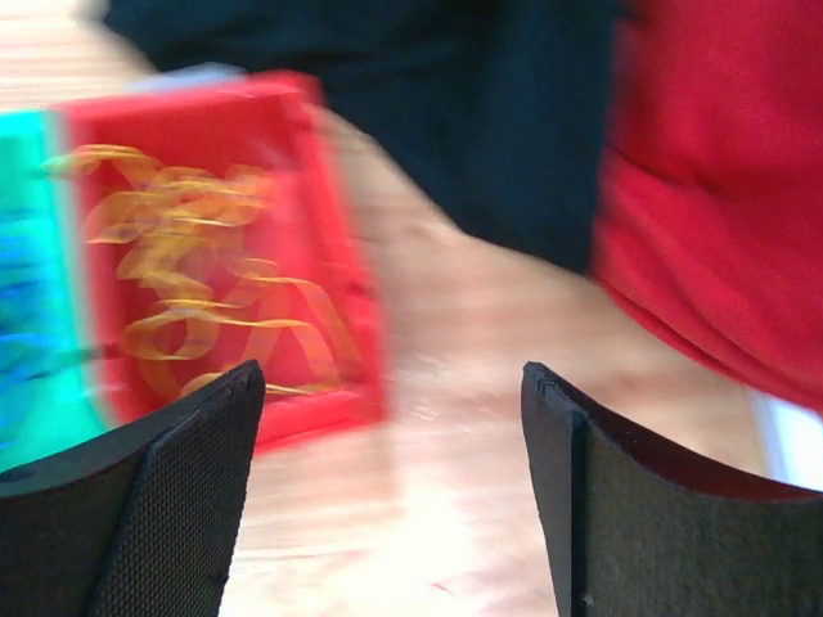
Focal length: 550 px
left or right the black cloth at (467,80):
Right.
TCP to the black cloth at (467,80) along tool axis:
0.260 m.
